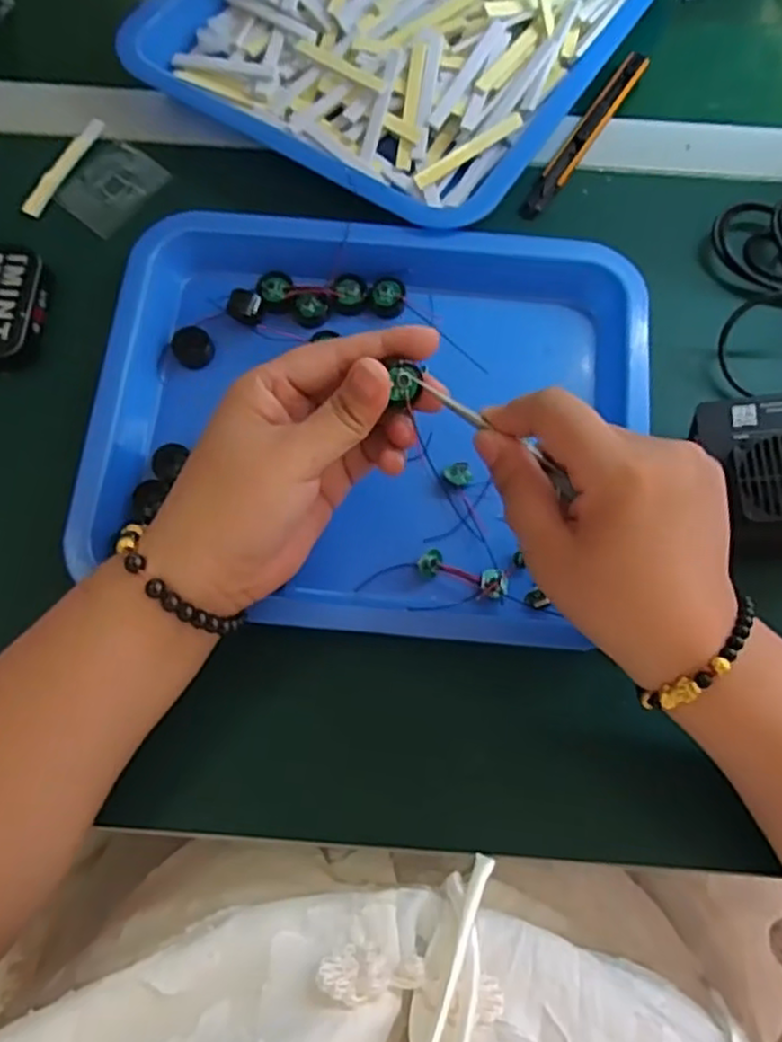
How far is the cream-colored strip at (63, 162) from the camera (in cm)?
44.0
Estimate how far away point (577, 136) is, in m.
0.452
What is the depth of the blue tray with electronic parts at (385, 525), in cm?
38.5
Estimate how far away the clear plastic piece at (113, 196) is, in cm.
43.8
